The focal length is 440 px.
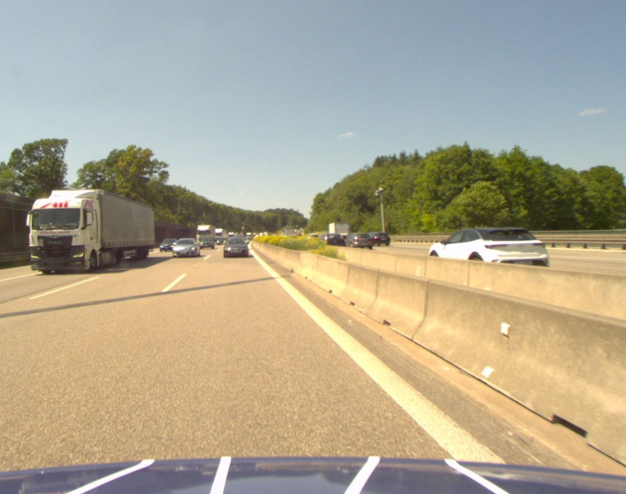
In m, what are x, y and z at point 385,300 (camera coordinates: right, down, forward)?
(1.06, 0.86, 7.48)

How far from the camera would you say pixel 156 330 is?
294 inches

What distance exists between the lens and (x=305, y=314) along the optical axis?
923cm

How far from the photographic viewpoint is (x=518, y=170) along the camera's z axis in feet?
266

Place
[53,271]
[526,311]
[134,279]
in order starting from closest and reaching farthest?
[526,311]
[134,279]
[53,271]

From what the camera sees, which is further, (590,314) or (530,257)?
(530,257)

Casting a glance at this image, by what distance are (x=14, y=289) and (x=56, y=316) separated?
21.6 ft

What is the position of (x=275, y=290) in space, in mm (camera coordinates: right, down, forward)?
(-1252, 1285, 13032)

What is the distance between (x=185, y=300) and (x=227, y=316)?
2.64 metres

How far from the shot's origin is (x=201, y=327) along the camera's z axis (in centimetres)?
784

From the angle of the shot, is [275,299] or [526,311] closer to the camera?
[526,311]

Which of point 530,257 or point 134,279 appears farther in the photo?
point 134,279

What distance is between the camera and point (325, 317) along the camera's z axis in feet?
29.2

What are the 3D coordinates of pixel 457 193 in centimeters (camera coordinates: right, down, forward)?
(1616, -632, 5623)

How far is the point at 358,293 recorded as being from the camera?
29.0 feet

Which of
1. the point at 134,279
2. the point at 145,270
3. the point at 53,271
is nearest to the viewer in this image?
the point at 134,279

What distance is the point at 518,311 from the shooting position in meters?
7.77

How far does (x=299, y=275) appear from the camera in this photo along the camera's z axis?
1572 centimetres

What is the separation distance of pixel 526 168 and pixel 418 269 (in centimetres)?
7951

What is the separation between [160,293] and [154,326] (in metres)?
4.63

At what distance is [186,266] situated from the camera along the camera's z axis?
22643 millimetres

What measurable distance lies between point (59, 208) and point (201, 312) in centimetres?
1248

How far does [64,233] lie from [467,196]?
41938 mm
